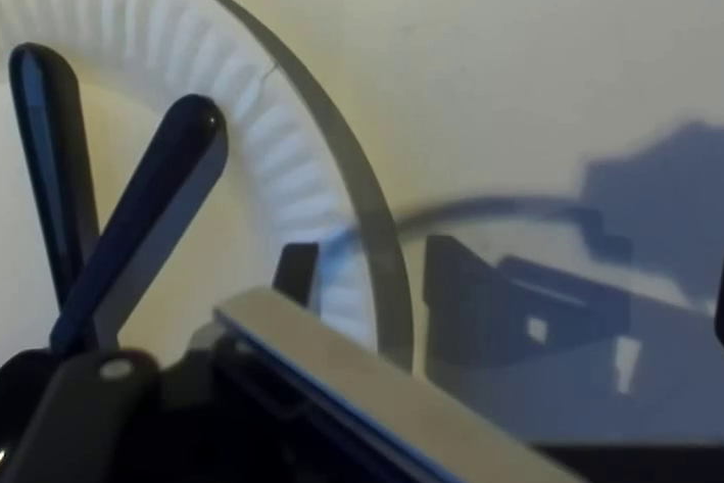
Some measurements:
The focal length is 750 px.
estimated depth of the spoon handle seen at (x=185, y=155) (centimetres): 21.6
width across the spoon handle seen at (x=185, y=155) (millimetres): 21
